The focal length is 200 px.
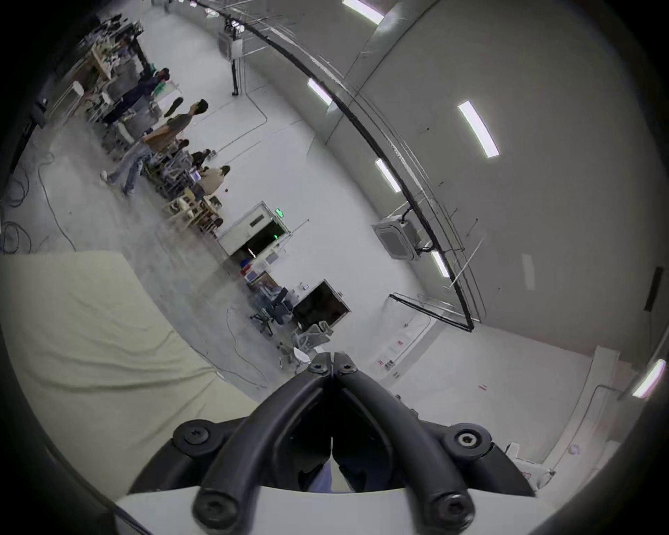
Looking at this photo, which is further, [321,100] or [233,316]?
[321,100]

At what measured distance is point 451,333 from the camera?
699.8cm

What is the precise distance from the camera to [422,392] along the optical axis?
5.795 metres

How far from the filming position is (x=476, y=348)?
5.670 metres

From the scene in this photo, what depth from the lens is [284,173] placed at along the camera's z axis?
6345 mm

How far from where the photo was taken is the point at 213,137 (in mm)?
5269

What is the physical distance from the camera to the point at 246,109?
5512mm

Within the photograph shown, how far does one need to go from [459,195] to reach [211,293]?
572.0cm

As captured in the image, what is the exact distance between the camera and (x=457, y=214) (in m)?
4.444

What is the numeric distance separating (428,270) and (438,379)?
419.6 centimetres

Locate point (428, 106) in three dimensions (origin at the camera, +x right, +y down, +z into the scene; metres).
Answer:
(1.982, -3.432, 2.936)

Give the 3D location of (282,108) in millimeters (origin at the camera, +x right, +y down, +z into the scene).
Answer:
(-2057, -6293, 5971)

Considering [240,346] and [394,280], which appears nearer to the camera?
[240,346]

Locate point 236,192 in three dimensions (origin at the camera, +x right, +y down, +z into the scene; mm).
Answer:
(-3311, -2591, 5871)

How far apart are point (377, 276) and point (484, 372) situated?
546.1cm

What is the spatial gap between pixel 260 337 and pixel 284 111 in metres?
7.910

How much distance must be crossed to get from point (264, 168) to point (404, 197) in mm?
4808

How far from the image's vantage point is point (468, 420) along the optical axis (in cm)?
385.7

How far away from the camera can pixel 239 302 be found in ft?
13.073

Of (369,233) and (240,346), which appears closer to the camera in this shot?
(240,346)

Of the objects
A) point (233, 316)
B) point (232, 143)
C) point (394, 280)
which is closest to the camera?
point (233, 316)

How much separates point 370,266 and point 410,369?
4.510 m

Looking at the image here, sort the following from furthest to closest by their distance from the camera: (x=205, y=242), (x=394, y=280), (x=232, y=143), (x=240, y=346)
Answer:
(x=394, y=280) > (x=232, y=143) > (x=205, y=242) > (x=240, y=346)
